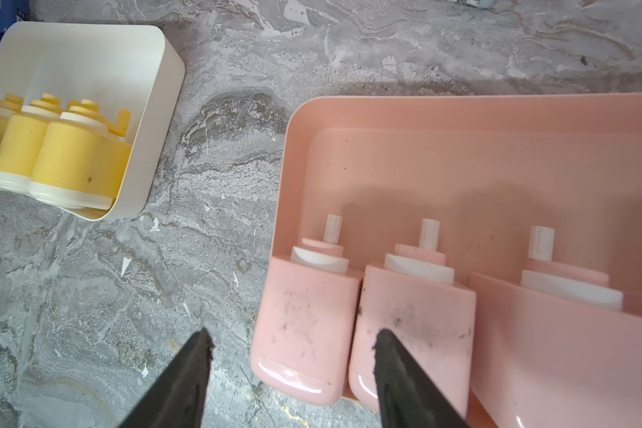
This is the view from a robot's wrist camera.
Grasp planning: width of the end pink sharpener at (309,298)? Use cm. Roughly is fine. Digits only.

5

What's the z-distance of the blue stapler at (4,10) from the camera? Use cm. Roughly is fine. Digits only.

42

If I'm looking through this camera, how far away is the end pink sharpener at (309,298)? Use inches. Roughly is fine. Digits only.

6

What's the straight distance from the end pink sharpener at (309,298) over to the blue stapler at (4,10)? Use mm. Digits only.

564

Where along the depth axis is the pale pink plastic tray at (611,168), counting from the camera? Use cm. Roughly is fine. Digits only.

19

